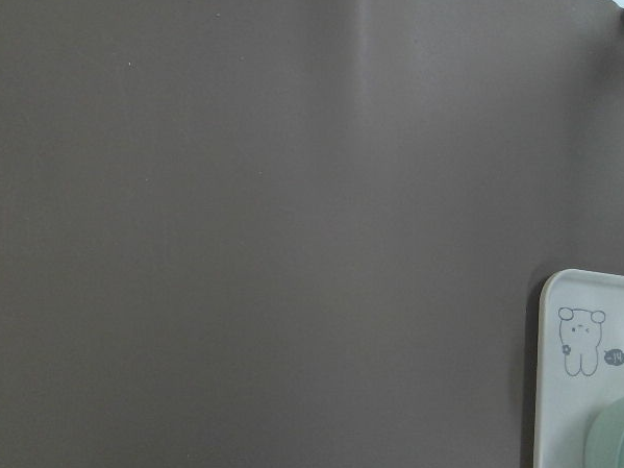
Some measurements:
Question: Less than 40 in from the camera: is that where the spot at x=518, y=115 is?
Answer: yes

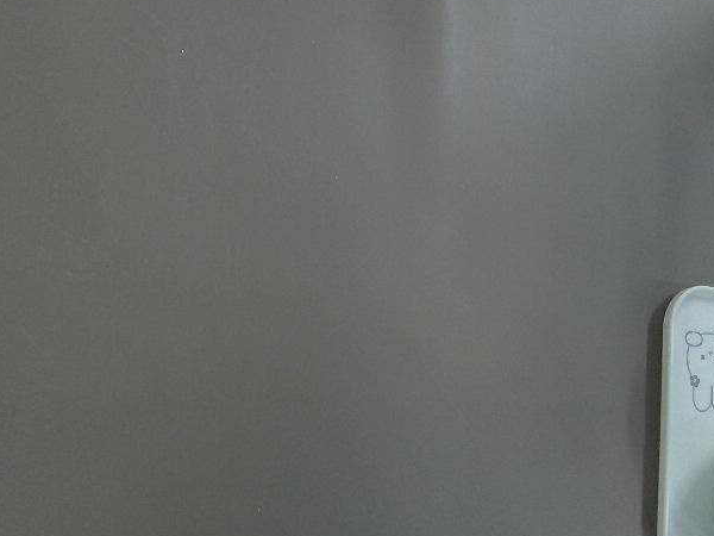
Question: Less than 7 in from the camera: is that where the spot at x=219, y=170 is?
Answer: no

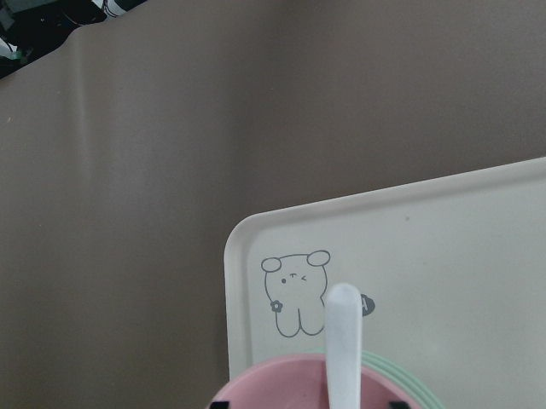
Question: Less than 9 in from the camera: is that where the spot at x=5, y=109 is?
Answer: no

